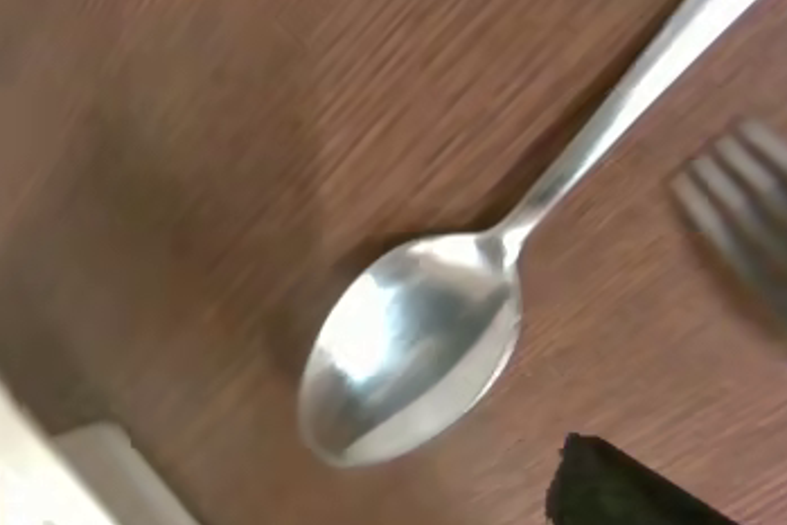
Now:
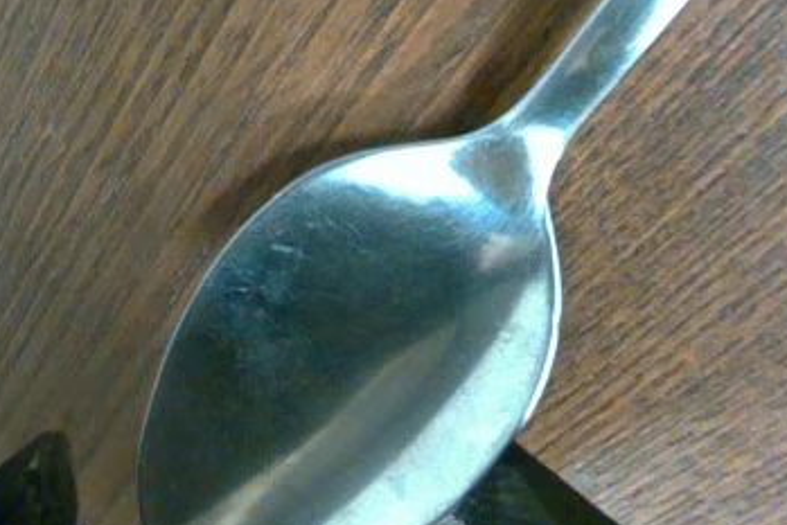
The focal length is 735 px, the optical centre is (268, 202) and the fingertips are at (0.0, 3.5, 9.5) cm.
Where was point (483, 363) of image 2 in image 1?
[476, 346]
